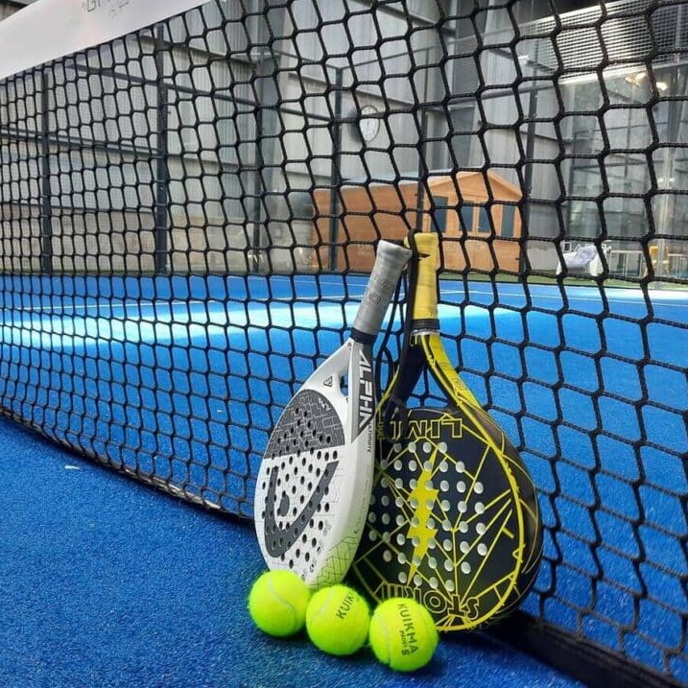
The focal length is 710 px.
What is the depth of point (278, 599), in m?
0.735
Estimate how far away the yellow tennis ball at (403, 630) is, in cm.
71.0
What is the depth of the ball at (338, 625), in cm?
73.4
